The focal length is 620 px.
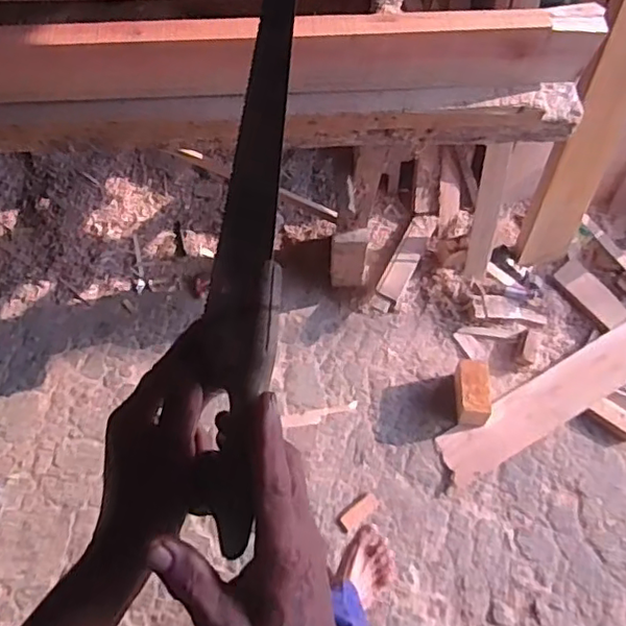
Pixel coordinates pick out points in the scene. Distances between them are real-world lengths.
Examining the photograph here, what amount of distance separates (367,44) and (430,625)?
110.4 cm

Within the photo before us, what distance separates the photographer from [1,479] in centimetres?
132.1

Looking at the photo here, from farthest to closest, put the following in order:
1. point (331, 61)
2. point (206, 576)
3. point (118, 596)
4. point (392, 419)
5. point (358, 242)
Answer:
point (392, 419) > point (358, 242) > point (331, 61) > point (118, 596) > point (206, 576)

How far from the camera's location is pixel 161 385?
1.435 feet

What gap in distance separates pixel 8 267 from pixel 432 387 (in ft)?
3.44

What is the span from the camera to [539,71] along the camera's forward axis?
3.089 ft

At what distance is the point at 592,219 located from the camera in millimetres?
1655

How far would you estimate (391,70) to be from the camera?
897mm

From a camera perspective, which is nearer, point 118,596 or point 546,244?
point 118,596

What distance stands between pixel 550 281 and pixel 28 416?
4.183 feet

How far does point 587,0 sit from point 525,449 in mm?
978

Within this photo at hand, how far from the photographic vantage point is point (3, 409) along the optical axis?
138.0cm

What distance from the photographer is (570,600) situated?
1404mm

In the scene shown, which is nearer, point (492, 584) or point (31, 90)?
point (31, 90)

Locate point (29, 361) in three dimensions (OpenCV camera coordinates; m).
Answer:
(-0.668, 0.108, 1.428)

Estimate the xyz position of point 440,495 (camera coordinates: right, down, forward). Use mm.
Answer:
(260, 367, 1443)

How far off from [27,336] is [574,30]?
4.228 feet

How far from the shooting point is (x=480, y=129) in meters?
1.01

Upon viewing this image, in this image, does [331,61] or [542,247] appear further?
[542,247]

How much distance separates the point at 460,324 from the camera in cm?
156.9

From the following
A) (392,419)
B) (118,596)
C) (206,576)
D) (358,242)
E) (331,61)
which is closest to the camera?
(206,576)

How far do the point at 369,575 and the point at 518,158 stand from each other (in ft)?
3.34

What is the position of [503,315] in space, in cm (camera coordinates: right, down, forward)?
(45.1, -1.0, 157.6)
